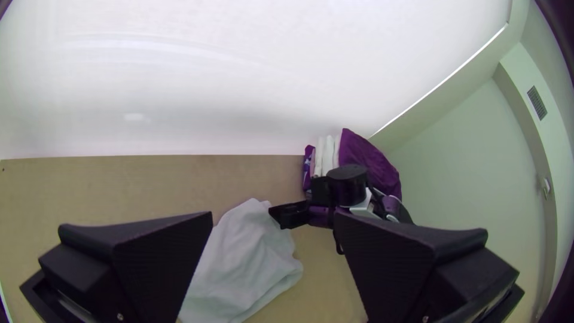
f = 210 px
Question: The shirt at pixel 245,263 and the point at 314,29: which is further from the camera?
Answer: The shirt at pixel 245,263.

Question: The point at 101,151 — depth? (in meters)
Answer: 0.343 meters.

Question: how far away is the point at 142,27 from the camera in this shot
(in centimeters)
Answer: 21.8 centimeters.

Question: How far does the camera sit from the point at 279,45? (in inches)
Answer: 14.2 inches.

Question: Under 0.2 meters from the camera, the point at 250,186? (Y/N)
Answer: N.

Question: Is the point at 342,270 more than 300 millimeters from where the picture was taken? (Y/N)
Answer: Y.

